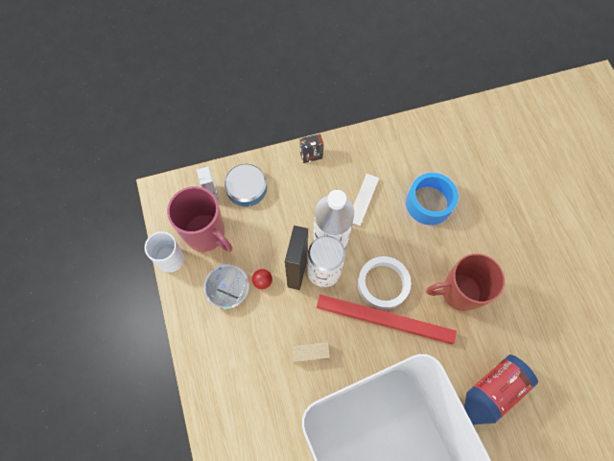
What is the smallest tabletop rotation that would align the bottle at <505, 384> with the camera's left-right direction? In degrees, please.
38°.
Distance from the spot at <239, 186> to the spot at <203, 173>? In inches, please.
3 inches.
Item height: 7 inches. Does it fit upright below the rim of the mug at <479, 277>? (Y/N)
N.
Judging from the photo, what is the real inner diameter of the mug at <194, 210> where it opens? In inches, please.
3 inches.
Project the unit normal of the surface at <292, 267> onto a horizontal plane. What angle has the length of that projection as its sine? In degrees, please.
89°.
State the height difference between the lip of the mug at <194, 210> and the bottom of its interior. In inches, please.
5 inches.
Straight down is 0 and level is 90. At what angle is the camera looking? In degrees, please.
20°.
